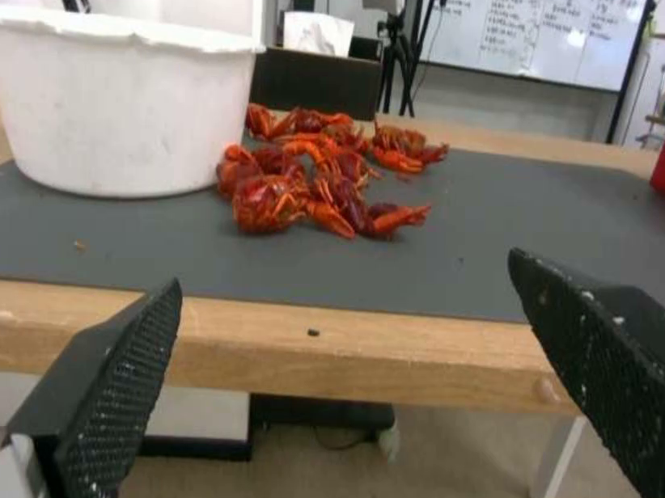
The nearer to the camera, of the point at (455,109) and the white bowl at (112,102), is the white bowl at (112,102).
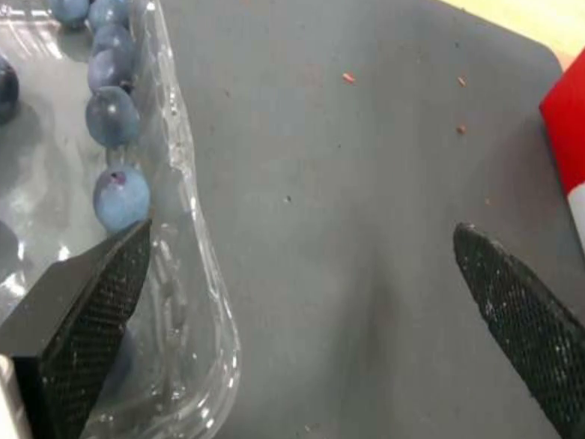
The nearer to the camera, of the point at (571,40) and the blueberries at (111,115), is the blueberries at (111,115).
